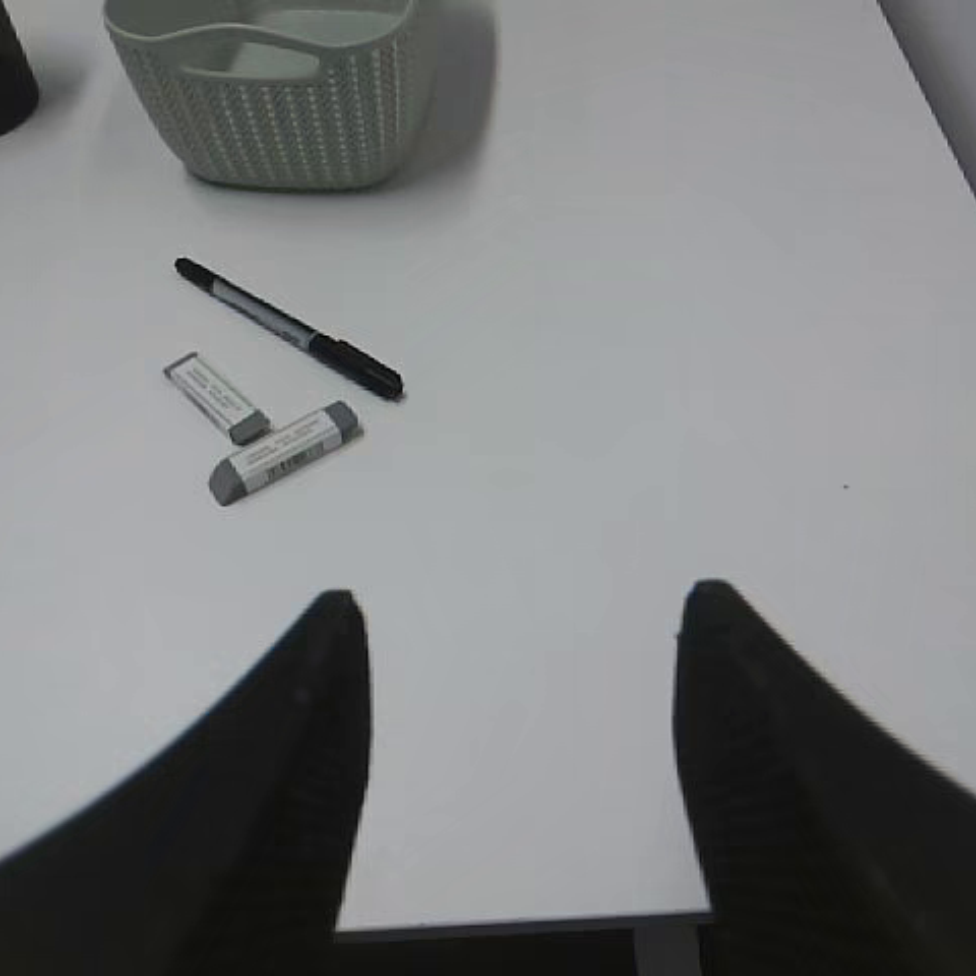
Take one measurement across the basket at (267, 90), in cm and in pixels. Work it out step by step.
Real span ≈ 13.9 cm
Opposite edges: (139, 96), (430, 96)
Span in the image = 430 - 139 = 291 px
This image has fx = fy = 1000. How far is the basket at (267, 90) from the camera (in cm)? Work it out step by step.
Distance from the camera = focal length * real span / span in the image = 1000 * 13.9 / 291 = 47.8 cm
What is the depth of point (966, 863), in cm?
6.7
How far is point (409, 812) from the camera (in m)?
0.33
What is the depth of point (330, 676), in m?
0.10
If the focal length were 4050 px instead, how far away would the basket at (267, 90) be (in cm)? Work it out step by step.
Distance from the camera = focal length * real span / span in the image = 4050 * 13.9 / 291 = 193.5 cm
